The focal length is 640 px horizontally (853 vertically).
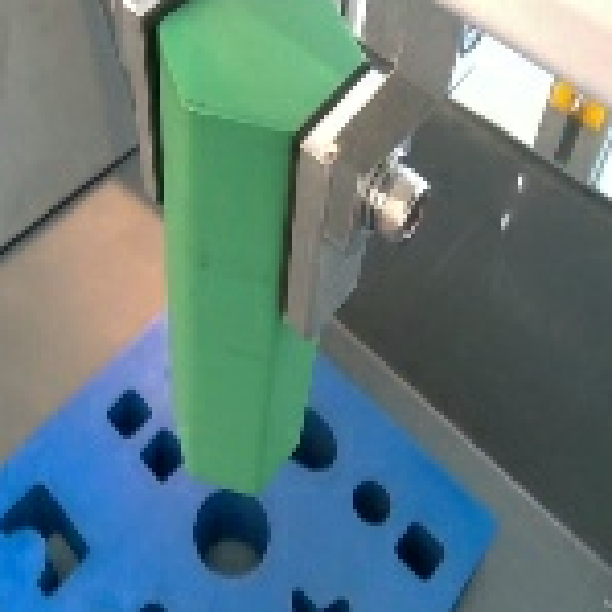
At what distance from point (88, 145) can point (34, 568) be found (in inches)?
12.63

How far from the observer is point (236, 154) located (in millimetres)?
116

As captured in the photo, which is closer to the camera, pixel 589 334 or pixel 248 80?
pixel 248 80

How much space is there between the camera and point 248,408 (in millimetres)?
155

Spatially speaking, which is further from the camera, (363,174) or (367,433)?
(367,433)

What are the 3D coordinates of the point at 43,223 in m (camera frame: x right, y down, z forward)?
(-0.226, -0.054, 0.532)

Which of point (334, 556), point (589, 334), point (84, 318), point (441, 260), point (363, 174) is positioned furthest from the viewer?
point (84, 318)

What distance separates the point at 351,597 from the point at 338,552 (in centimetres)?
2.0

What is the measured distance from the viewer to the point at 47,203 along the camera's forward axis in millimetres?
534

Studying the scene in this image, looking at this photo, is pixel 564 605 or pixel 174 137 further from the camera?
pixel 564 605

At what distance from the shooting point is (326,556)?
1.151 feet

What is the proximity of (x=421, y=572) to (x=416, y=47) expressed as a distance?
1.062 ft

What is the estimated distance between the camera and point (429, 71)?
0.336 ft

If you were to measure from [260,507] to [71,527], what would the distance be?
0.109 m

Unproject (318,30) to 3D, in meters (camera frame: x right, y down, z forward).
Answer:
(0.002, -0.040, 0.128)

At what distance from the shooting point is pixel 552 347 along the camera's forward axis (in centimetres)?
40.2

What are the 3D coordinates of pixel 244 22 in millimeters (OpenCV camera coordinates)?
(-12, -41, 127)

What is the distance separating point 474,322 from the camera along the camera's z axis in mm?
430

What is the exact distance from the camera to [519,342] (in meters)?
0.414

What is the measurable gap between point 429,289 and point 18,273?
321 mm

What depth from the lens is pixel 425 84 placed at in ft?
0.344

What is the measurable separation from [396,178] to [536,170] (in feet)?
0.936

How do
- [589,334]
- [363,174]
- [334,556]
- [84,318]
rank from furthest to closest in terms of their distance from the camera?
1. [84,318]
2. [589,334]
3. [334,556]
4. [363,174]
